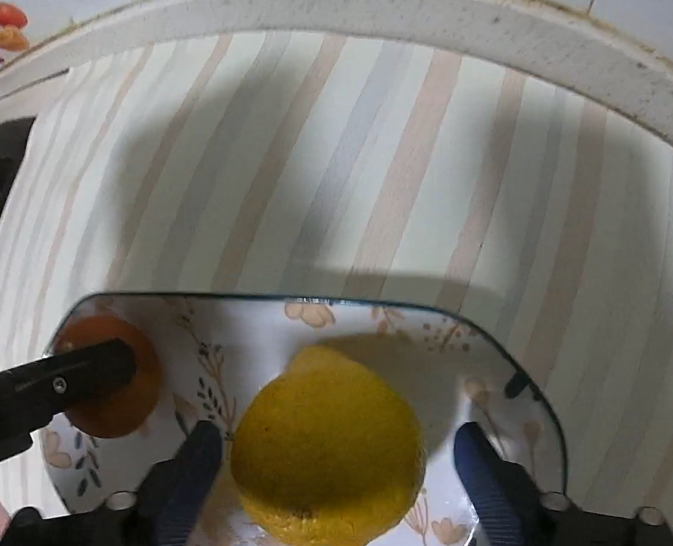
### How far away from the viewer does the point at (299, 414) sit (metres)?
0.089 m

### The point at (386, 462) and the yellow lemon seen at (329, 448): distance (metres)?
0.016 m

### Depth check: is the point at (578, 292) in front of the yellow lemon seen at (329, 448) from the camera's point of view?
no

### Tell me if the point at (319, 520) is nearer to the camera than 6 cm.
no

